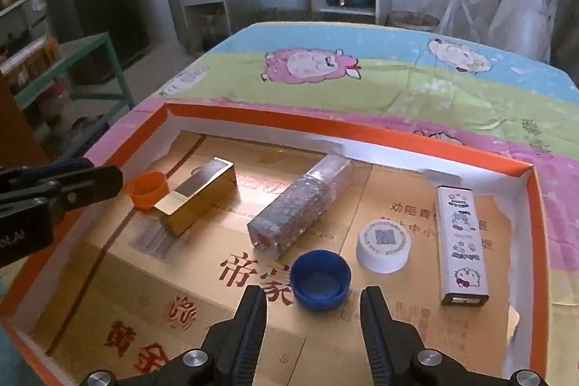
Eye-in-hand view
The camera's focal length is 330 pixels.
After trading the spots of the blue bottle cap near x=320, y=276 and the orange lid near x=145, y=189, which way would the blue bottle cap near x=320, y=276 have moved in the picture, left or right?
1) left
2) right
1
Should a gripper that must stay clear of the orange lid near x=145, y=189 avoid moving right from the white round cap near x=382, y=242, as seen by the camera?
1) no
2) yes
1
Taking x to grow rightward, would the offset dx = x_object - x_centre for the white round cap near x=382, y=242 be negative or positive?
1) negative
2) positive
2
